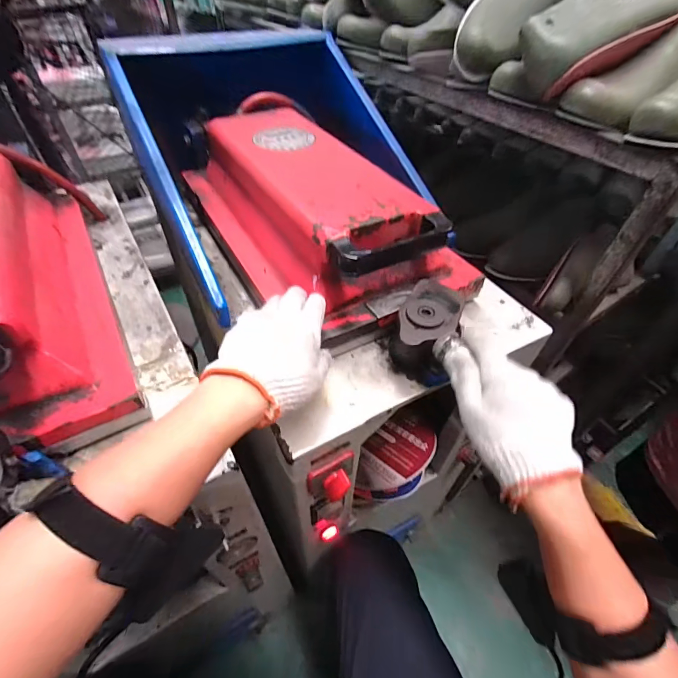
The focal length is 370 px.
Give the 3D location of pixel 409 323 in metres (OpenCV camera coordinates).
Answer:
(0.078, -0.016, 0.414)

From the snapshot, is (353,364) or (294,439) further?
(353,364)

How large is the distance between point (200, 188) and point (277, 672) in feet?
3.626

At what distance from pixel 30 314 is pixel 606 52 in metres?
0.684

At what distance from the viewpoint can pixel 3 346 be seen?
31.3cm

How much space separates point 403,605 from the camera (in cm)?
56.2

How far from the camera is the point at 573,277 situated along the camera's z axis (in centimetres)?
57.1

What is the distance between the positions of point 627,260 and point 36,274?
72.4 cm

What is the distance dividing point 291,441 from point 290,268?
0.225 metres

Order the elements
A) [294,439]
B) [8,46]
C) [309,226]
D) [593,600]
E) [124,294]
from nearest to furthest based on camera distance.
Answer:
[593,600] < [294,439] < [309,226] < [124,294] < [8,46]

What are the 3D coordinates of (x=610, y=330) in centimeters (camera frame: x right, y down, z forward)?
(55.5, -1.5, 76.7)

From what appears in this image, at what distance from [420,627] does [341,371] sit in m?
0.430

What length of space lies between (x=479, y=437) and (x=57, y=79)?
213.9 cm

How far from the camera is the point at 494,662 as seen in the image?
0.918 m

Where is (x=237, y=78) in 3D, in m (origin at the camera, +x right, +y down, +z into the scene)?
(-0.185, -0.473, 0.713)

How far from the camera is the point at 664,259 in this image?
2.271 ft

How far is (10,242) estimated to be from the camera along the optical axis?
0.435 metres

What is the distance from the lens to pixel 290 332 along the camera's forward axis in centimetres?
34.5

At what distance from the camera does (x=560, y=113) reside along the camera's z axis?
47.9 centimetres

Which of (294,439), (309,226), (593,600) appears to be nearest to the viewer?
(593,600)

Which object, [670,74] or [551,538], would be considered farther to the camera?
[670,74]

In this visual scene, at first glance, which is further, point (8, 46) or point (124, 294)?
point (8, 46)

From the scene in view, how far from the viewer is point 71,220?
23.65 inches
